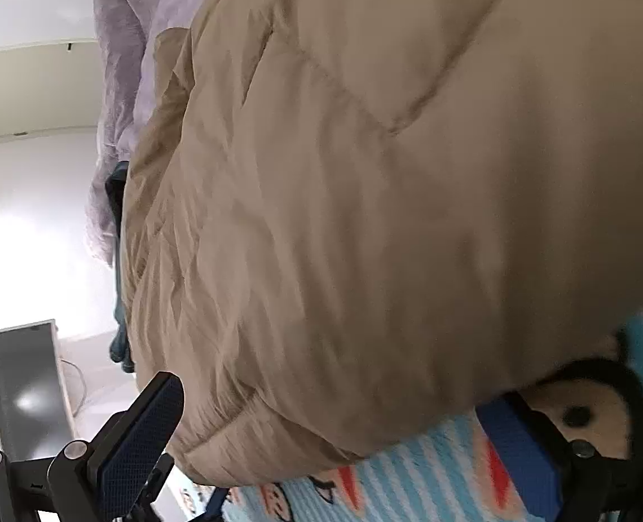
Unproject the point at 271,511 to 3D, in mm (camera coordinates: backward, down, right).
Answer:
(-298, 266, -56)

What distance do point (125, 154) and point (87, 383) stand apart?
1267mm

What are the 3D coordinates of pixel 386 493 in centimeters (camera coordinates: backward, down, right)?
(-16.0, 12.9, 3.5)

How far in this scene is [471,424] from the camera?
12.0 cm

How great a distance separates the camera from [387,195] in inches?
2.50

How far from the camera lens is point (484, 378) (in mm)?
66

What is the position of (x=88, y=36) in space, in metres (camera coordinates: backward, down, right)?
(-1.258, -1.225, -1.258)

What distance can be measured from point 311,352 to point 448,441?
0.091 meters

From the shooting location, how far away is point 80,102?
180.2 cm

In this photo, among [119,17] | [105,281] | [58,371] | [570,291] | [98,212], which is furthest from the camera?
[105,281]

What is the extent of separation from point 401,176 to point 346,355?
0.042 metres

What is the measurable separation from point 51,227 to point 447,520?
223.0 cm

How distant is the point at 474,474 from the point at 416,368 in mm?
93

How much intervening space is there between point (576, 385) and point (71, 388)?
1.777 metres

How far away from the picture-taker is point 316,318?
0.079m

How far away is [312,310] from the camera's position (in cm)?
8.0

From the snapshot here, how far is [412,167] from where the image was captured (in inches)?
2.39

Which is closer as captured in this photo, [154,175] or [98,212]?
[154,175]

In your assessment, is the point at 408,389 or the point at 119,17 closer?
the point at 408,389

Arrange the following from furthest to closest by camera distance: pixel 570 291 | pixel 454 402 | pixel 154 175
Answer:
pixel 154 175, pixel 454 402, pixel 570 291

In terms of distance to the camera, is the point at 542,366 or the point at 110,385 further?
the point at 110,385

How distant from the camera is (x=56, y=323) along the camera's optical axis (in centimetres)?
134.9

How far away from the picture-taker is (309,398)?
9.0cm
